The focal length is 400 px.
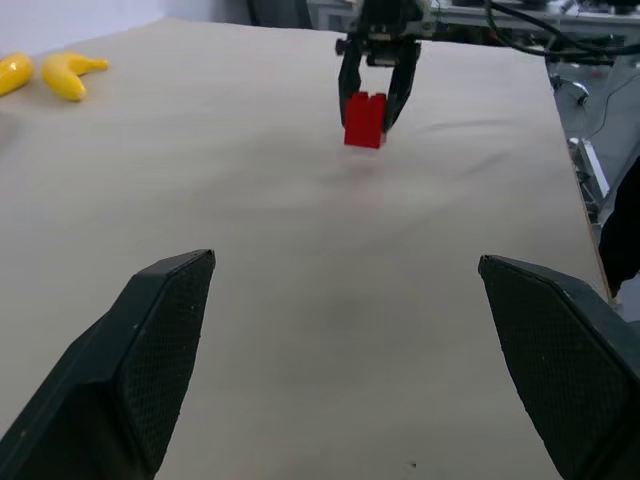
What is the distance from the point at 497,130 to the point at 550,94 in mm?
164

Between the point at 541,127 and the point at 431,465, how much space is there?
1.276 feet

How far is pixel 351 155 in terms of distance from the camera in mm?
352

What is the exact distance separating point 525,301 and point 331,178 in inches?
9.90

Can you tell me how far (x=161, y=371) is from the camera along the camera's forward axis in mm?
69

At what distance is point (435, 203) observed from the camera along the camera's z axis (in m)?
0.29

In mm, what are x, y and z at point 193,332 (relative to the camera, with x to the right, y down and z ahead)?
(-28, 20, 86)

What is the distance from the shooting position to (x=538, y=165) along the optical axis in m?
0.34

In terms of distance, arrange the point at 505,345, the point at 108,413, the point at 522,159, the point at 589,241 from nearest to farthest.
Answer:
the point at 108,413
the point at 505,345
the point at 589,241
the point at 522,159

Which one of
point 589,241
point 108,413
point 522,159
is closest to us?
point 108,413

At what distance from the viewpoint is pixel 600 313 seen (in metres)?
0.07

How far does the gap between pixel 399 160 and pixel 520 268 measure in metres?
0.27

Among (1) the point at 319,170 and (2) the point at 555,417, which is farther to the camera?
(1) the point at 319,170

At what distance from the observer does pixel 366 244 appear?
0.25 meters

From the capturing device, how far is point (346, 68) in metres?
0.35

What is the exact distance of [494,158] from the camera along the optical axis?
34.9cm

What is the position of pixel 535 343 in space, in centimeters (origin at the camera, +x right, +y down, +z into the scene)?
(4.2, 2.0, 7.7)

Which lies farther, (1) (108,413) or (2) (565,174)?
(2) (565,174)

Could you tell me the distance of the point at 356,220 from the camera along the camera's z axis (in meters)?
0.28

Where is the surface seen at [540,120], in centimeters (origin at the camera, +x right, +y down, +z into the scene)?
(24.0, -13.2, 42.5)

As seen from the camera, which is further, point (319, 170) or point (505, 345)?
point (319, 170)
